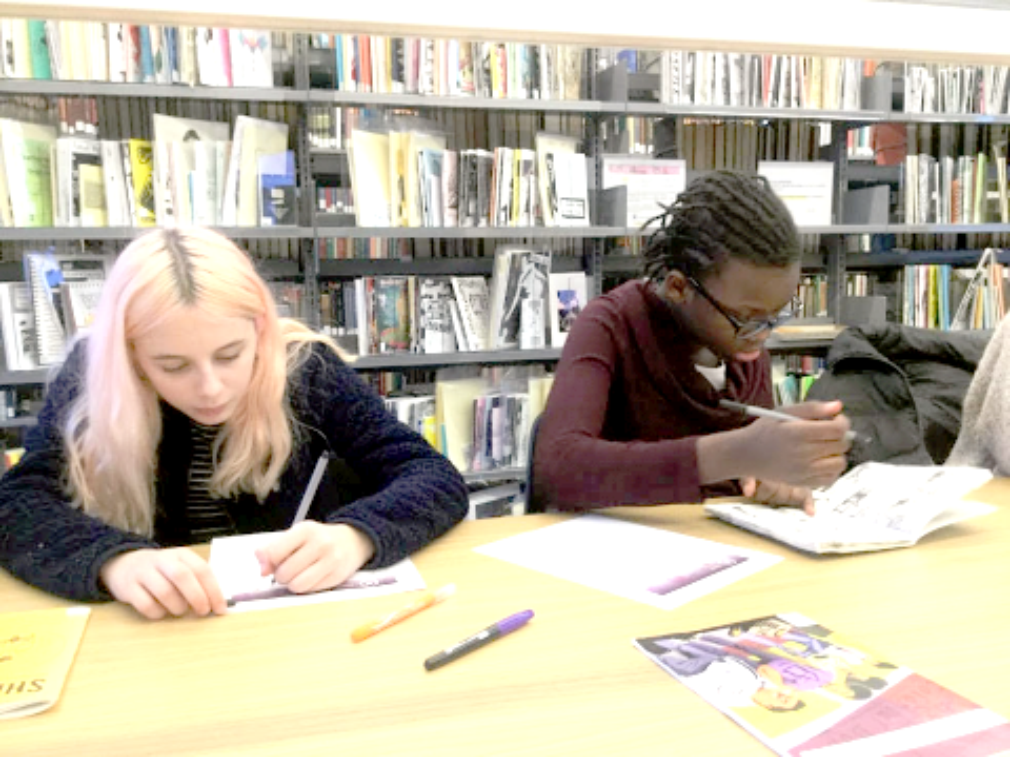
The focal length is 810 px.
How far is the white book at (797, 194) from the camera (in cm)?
301.7
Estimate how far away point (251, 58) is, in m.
2.498
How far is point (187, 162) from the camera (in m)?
2.467
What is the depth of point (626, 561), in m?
0.918
